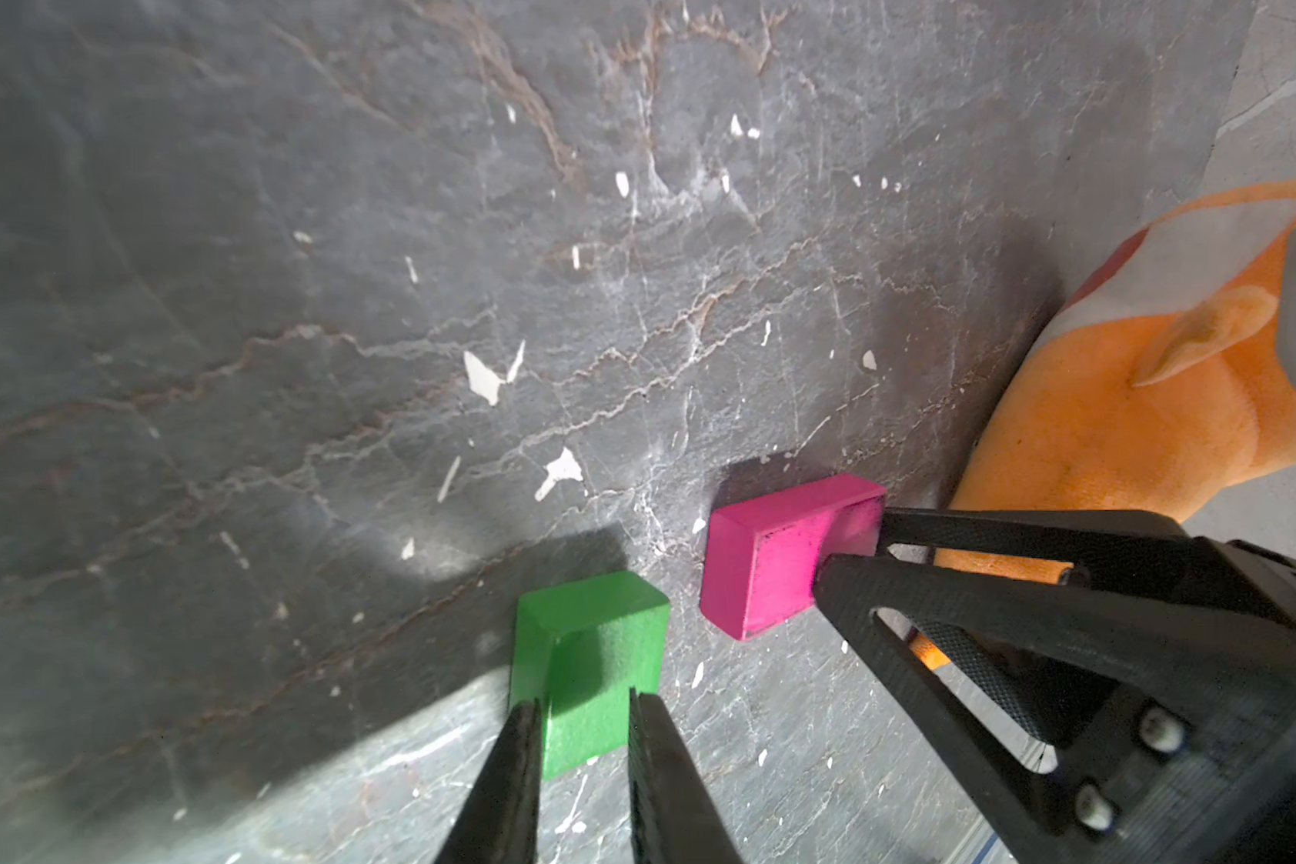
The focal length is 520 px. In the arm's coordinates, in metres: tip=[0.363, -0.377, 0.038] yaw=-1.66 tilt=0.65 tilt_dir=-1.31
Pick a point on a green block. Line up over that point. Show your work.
Green block: at (589, 640)
Going straight down, the gripper lands at: (577, 724)
Offset right in the picture: about 0.003 m
Offset up in the picture: about 0.016 m
Picture right, in the arm's axes = (cos(yaw), sin(yaw)) = (cos(-1.66), sin(-1.66)) = (-0.089, -0.996)
Picture up, in the arm's axes = (-sin(yaw), cos(yaw)) = (0.996, -0.089)
Move = offset right * picture right + offset up * picture up = 0.003 * (-0.089, -0.996) + 0.016 * (0.996, -0.089) = (0.016, -0.004) m
Goal = tip + move = (0.363, -0.377) + (0.016, -0.004) = (0.379, -0.381) m
Distance to move = sqrt(0.016^2 + (-0.004)^2) = 0.016 m
Lined up before moving (within 0.02 m)? 0.016 < 0.02, so yes
